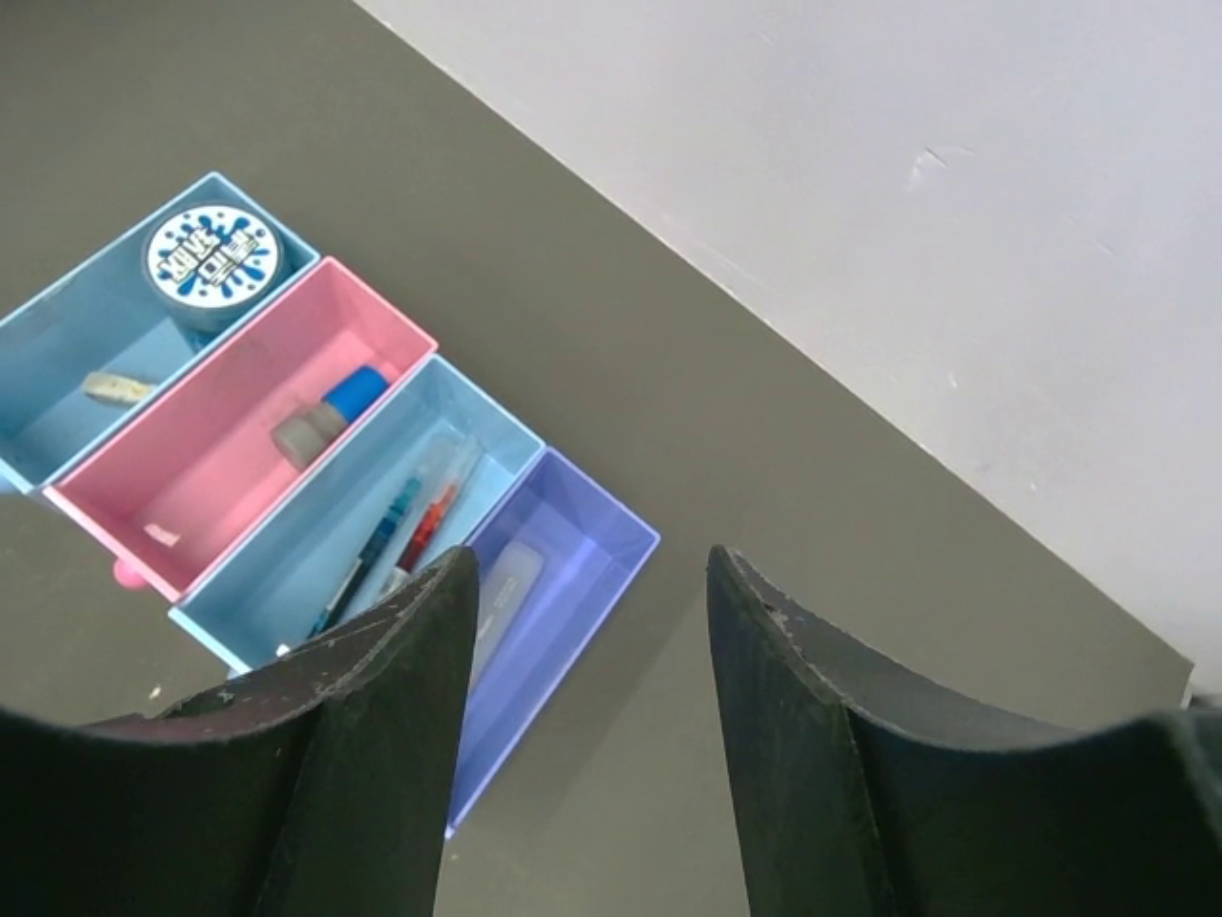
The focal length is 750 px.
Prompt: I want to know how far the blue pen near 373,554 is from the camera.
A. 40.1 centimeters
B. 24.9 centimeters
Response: A.

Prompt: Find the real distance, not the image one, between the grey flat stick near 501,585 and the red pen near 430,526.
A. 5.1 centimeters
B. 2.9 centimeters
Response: A.

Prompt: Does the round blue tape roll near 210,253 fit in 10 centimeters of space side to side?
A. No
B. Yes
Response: B.

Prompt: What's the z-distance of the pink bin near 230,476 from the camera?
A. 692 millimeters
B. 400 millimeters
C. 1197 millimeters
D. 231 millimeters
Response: B.

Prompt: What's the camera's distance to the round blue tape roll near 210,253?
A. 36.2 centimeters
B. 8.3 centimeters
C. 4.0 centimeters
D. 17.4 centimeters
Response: A.

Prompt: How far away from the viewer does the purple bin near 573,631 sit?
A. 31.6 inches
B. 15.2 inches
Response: B.

